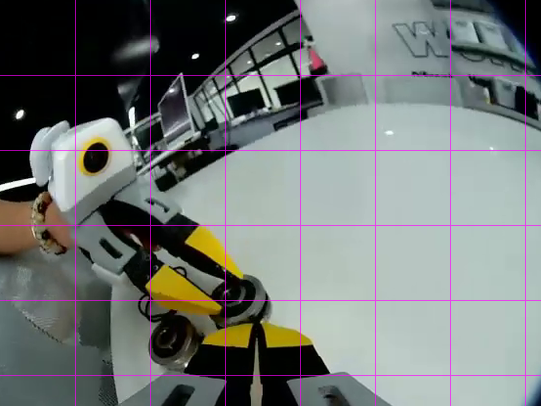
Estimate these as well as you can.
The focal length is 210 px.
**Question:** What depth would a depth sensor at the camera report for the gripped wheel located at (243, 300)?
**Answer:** I'd say 11.8 cm.

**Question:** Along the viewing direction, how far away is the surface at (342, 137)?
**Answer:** Roughly 45.5 cm from the viewpoint.

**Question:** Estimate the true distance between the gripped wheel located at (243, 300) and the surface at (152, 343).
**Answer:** That's roughly 7.6 cm.

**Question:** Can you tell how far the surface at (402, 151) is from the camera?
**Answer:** Looks like 28.9 cm.

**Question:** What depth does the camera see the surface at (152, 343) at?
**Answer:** Roughly 10.2 cm from the viewpoint.

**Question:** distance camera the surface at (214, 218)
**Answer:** Depth: 29.2 cm.

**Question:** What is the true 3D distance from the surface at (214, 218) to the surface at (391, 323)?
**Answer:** ~25.8 cm

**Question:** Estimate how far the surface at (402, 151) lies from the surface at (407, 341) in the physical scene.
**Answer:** roughly 30.7 cm

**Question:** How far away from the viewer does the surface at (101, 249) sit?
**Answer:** Around 10.3 cm.

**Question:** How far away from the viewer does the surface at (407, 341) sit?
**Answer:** 7.5 cm or so.

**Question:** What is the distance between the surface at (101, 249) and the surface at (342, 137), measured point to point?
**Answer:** ~49.1 cm

